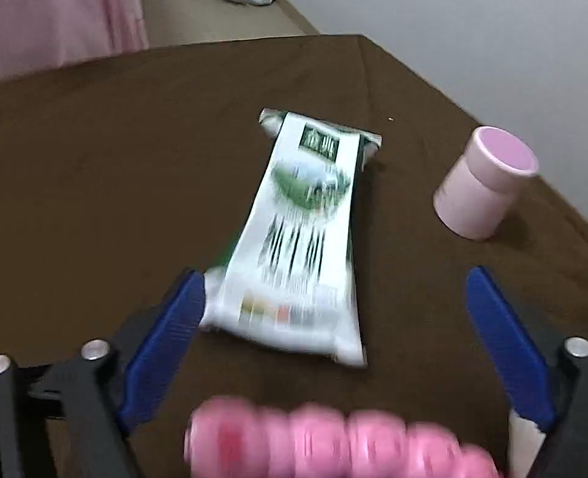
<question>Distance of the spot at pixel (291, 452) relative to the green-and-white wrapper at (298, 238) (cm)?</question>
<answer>10.1 cm</answer>
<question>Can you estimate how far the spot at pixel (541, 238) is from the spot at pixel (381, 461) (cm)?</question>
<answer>23.2 cm</answer>
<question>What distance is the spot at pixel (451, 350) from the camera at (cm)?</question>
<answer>19.3 cm</answer>
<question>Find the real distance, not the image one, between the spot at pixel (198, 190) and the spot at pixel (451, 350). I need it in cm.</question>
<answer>17.9 cm</answer>
